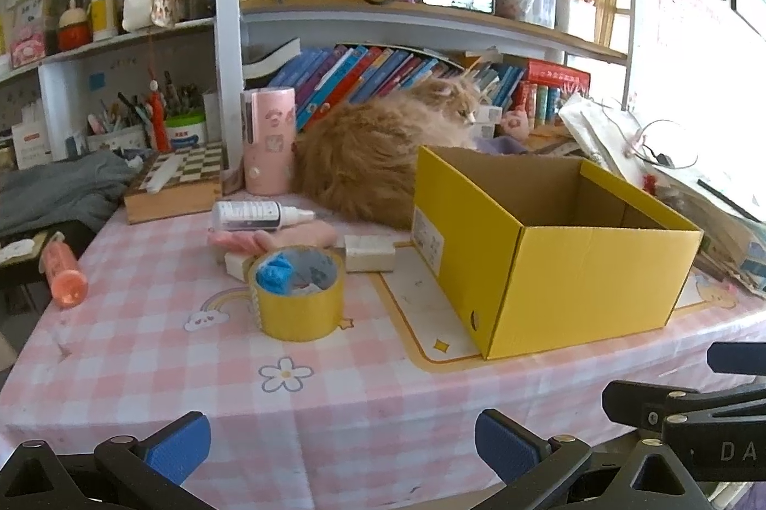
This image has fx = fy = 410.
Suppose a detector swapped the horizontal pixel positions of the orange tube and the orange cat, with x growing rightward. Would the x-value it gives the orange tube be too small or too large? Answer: Too large
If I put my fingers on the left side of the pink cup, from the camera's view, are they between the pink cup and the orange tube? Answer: Yes
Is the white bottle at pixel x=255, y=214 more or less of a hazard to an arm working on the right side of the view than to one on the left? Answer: Less
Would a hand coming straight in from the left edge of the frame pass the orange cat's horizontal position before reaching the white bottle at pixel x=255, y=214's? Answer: No
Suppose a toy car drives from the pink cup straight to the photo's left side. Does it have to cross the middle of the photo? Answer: No
